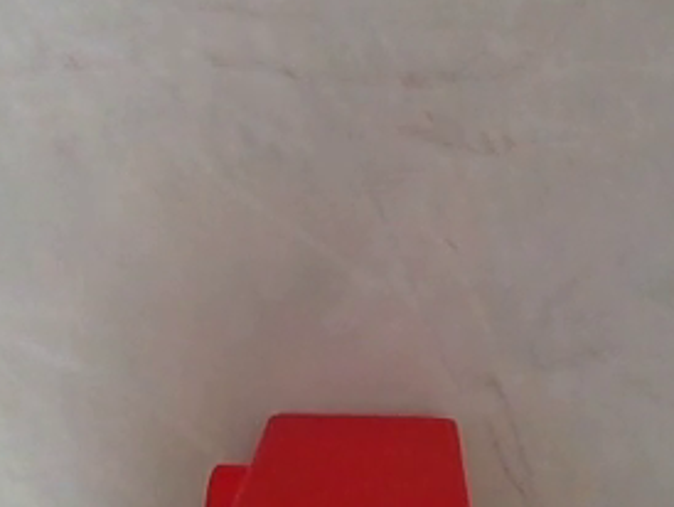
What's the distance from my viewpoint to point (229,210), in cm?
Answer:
9.5 centimeters
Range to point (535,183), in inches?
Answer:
3.7 inches
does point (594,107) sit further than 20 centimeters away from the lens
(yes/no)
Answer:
no
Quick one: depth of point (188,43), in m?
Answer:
0.092 meters
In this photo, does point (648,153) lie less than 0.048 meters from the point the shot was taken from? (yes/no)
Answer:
no
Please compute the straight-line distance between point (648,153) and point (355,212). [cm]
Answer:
2.9 centimeters
